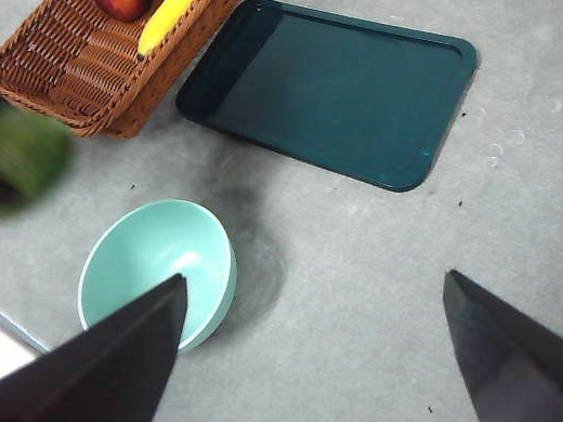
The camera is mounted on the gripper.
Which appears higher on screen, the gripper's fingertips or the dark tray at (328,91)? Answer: the dark tray at (328,91)
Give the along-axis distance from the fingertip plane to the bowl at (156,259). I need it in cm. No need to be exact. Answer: about 26 cm
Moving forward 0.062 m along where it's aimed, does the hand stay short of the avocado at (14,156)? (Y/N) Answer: Y
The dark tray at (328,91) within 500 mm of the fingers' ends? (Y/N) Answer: Y
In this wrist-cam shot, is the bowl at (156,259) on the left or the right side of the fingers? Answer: left
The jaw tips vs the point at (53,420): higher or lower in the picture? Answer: higher
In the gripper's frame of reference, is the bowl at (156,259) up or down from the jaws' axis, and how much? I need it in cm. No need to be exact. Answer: down 15 cm
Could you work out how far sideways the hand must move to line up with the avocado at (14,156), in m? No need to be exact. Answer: left 0.14 m
